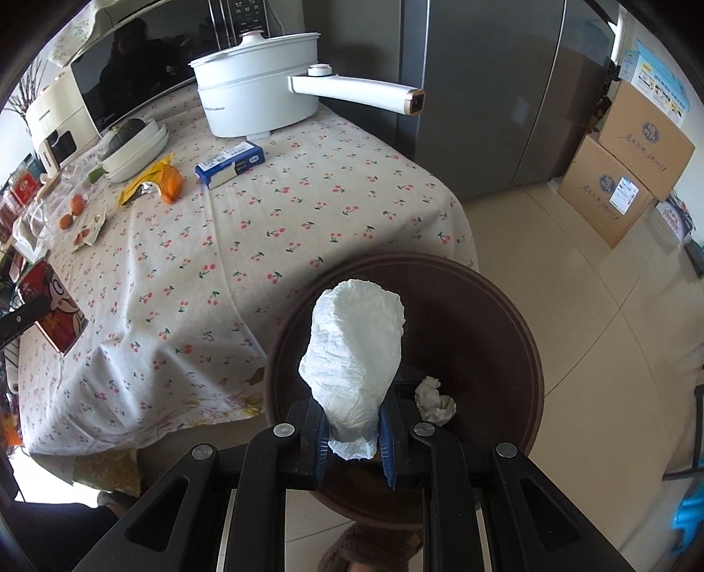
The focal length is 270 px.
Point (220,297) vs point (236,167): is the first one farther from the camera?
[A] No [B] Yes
A
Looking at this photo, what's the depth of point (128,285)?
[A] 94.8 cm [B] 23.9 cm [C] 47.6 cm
B
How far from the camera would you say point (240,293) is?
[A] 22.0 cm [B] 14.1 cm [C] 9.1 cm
A
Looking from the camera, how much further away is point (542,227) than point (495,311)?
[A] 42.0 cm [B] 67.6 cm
A
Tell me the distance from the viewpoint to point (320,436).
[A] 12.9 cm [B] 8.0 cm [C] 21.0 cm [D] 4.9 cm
B
